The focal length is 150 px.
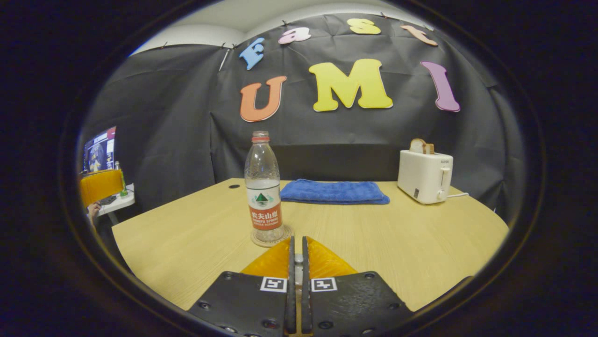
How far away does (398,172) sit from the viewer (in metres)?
0.495

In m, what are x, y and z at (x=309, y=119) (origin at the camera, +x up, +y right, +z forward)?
(0.315, 0.059, 0.622)

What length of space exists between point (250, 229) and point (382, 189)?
0.480m

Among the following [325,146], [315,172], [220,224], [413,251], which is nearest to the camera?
[413,251]

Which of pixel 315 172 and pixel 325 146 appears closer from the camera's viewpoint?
pixel 325 146

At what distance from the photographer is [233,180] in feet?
2.666

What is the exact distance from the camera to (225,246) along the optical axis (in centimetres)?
24.9

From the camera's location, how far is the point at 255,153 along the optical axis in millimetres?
227

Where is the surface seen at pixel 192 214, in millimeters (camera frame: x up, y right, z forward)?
(-111, -317, 386)

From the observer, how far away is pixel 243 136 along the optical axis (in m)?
0.775

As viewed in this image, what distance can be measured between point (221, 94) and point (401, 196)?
1096 mm

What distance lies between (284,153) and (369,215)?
19.64 inches

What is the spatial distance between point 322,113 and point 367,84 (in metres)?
0.256

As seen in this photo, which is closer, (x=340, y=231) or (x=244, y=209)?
(x=340, y=231)

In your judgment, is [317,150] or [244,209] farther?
[317,150]

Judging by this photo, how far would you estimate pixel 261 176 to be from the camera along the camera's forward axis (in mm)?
229

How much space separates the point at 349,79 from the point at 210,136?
83.0 centimetres

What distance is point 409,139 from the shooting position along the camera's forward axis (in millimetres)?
463

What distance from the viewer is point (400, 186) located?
484 millimetres

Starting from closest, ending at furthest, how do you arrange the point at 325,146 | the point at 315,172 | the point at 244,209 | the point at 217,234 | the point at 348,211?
the point at 217,234 < the point at 348,211 < the point at 244,209 < the point at 325,146 < the point at 315,172

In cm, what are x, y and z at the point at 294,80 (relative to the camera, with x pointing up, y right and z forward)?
(56.4, -0.7, 60.2)

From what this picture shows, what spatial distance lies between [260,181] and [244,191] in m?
0.413

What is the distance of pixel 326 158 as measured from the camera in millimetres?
639
